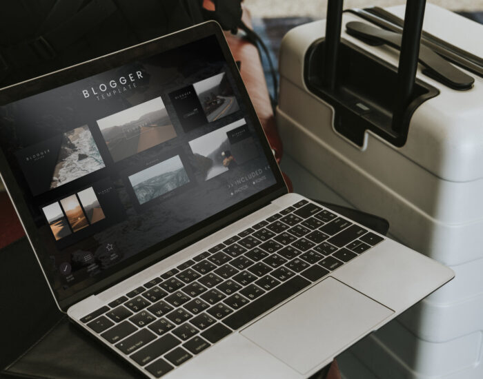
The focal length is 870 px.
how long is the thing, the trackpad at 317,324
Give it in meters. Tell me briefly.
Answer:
0.119 m.
